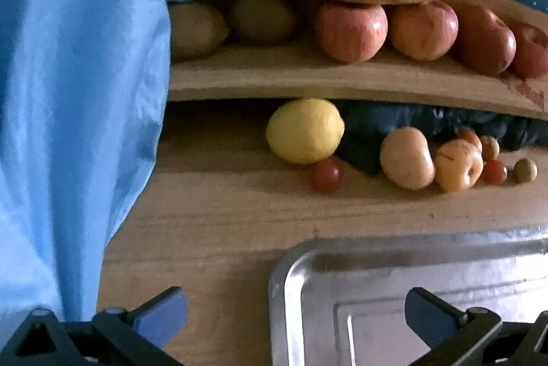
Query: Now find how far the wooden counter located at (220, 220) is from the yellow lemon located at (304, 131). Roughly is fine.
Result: 9 cm
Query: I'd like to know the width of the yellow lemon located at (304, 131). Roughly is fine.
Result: 6 cm
